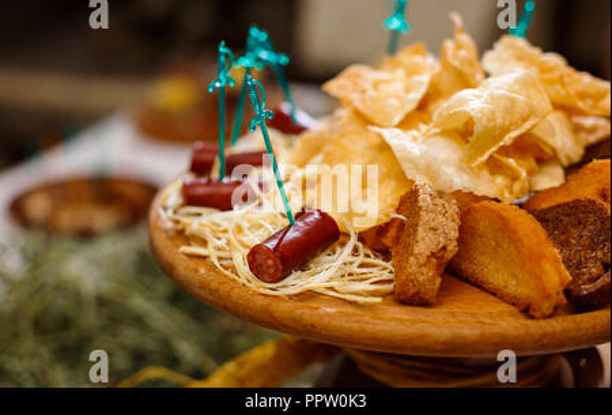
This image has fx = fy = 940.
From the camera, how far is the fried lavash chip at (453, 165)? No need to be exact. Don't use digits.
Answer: forty-eight centimetres
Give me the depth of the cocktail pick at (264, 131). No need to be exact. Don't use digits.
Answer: forty-eight centimetres
